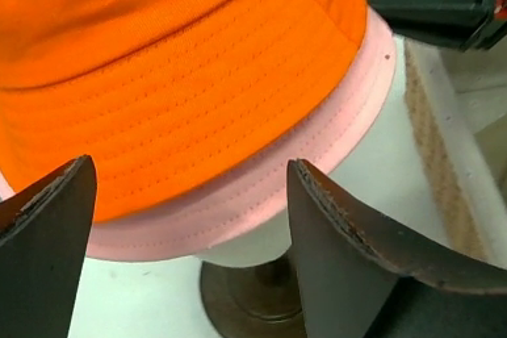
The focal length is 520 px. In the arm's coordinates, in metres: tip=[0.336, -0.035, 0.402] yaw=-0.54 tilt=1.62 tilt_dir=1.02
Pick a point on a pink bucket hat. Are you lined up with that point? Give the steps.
Pink bucket hat: pixel (239, 211)
Going straight down, the gripper lands at: (229, 239)
Gap right in the image ≈ 0.004 m
Gap up in the image ≈ 0.009 m
Image right, in the arm's axes = (cos(yaw), sin(yaw)) = (cos(-0.54), sin(-0.54)) = (0.858, -0.514)
Image up, in the arm's axes = (-sin(yaw), cos(yaw)) = (0.514, 0.858)
Move = gap right × image right + gap up × image up = 0.004 × (0.858, -0.514) + 0.009 × (0.514, 0.858) = (0.008, 0.006) m
Goal = tip + move = (0.336, -0.035) + (0.008, 0.006) = (0.344, -0.029) m
Distance to move = √(0.008² + 0.006²) = 0.010 m
Lined up (within 0.02 m)? 0.010 < 0.02, so yes
